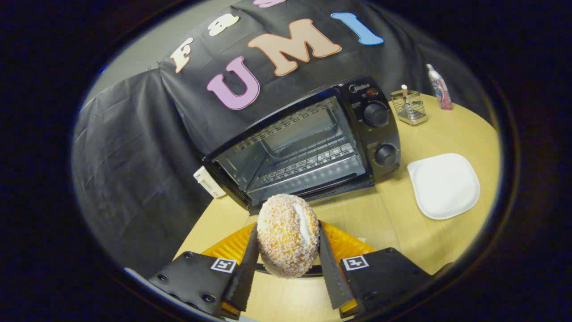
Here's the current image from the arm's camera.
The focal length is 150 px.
How far apart, point to point, are pixel (291, 181) and pixel (342, 179)?
A: 211 mm B: 57 mm C: 109 mm
C
Pixel (315, 166) farther than pixel (384, 197) by?
A: 229 mm B: 106 mm C: 49 mm D: 494 mm
B
What's the range from the camera to pixel (291, 181)?
A: 526 mm B: 313 mm
B
